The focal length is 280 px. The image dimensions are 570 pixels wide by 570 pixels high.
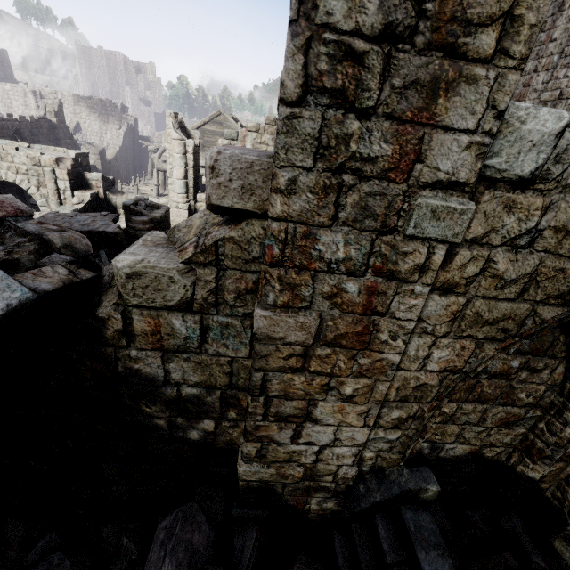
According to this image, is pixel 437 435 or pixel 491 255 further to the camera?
pixel 437 435

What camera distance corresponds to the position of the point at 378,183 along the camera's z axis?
5.86ft

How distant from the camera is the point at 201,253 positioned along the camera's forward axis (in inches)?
91.0

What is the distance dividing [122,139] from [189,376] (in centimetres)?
3813

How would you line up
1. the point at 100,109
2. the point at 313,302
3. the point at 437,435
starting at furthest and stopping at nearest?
the point at 100,109 > the point at 437,435 > the point at 313,302

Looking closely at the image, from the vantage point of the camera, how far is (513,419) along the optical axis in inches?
153

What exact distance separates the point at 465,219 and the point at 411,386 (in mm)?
1995

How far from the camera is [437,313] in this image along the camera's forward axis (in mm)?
2693

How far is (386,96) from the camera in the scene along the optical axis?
61.8 inches

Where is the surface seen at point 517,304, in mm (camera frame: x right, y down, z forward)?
(2190, 180, 2680)

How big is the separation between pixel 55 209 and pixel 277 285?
1567cm

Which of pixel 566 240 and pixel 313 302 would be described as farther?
pixel 566 240

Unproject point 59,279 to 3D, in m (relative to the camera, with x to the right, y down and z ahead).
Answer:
(-1.96, -0.05, 2.47)

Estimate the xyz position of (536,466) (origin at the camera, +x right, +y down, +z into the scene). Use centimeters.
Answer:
(353, 254, 400)

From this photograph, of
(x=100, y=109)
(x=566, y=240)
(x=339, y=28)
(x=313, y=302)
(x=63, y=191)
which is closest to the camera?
(x=339, y=28)

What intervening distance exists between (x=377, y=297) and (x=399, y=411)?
1913 millimetres

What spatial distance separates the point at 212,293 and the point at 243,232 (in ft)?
2.06

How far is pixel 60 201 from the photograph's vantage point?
1445 centimetres

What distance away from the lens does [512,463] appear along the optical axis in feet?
13.9

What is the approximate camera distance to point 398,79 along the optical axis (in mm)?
1536

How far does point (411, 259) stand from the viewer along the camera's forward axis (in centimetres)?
204

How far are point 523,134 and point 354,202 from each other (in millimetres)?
1310

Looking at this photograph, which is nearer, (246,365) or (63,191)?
(246,365)
